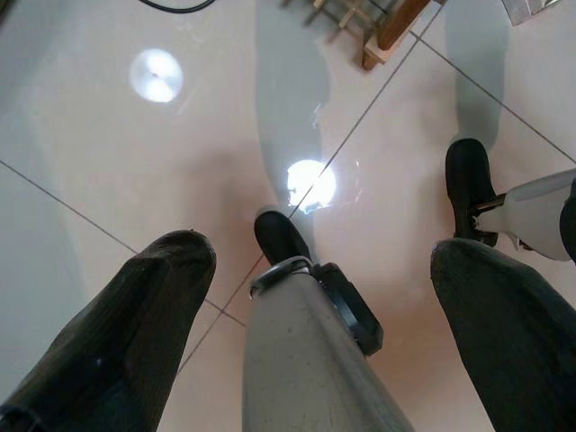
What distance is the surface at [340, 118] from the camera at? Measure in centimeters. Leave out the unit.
62.0

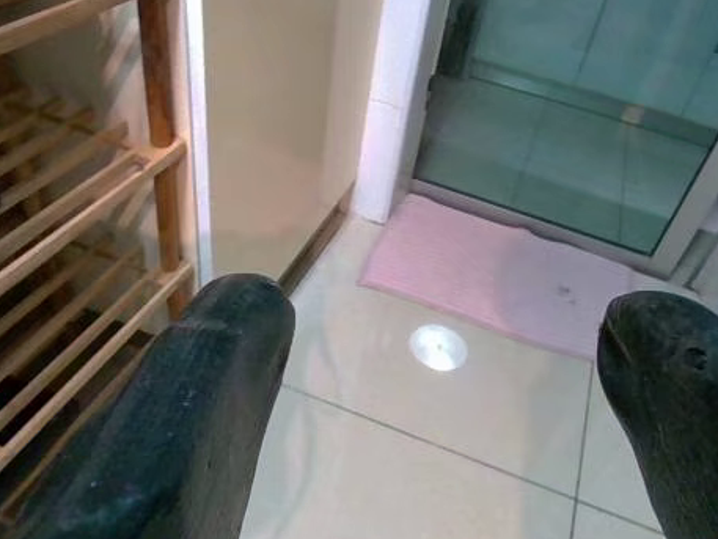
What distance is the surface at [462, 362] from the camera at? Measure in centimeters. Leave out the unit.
105.0

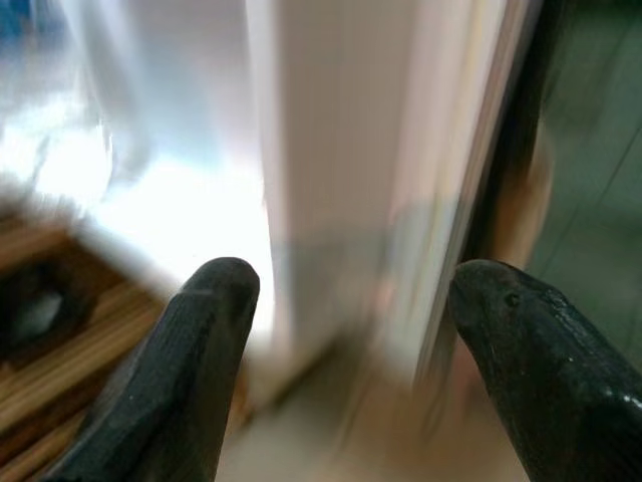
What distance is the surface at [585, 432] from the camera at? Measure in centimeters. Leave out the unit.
5.9

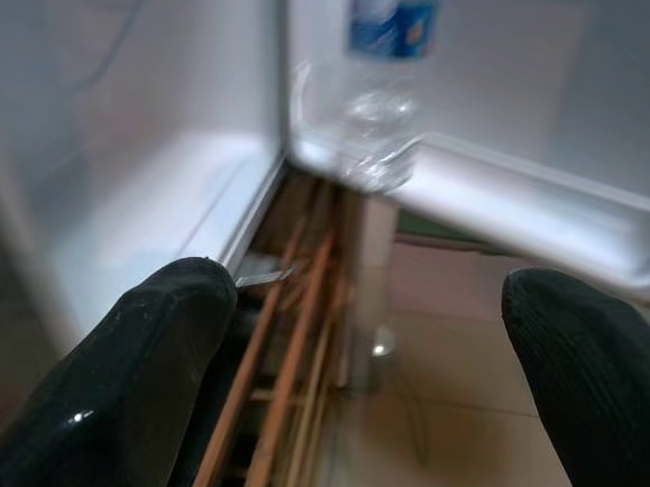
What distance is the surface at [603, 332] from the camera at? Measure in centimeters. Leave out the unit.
6.9

